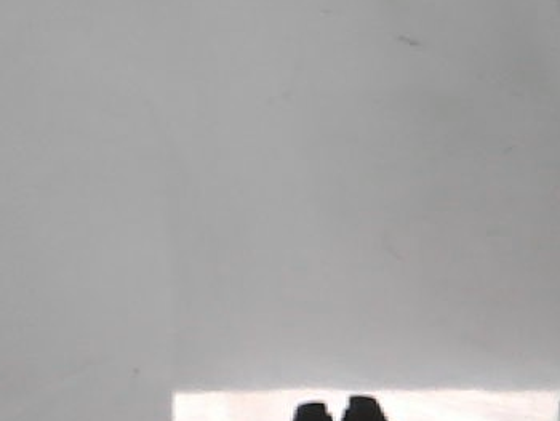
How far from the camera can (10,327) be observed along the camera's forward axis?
0.845 feet

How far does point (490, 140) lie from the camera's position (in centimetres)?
29.4

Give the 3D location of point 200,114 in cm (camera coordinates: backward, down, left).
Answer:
(-31.4, -3.8, 3.1)

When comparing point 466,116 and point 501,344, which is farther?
point 466,116

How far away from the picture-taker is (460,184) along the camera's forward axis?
0.926ft

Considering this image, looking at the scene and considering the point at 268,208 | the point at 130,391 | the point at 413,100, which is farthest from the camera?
the point at 413,100

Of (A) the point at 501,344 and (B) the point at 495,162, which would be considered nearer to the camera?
(A) the point at 501,344

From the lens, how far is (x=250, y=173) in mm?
292

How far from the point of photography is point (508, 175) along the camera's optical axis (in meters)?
0.284

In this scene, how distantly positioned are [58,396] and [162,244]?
0.061 meters

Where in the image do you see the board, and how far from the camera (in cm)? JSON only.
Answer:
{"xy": [223, 119], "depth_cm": 31.2}

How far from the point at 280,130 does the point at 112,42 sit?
3.60 inches

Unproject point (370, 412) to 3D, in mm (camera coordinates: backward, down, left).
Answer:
(-106, 28, -12)

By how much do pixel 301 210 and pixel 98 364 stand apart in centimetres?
8.6

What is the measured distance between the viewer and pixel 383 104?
0.311 meters

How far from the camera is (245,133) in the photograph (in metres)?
0.306

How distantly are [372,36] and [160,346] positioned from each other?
0.551 ft

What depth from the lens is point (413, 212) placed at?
0.904 ft
